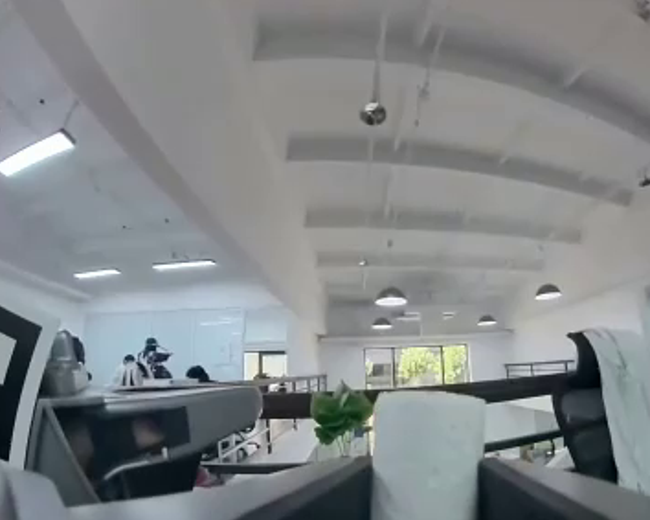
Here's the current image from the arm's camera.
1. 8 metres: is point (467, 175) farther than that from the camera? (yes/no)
no
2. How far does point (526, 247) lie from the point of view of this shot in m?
4.89 metres
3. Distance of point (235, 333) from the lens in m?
5.90 metres
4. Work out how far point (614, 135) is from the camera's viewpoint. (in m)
2.20 metres
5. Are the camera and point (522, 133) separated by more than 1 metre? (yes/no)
yes
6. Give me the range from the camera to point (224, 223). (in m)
2.44 metres
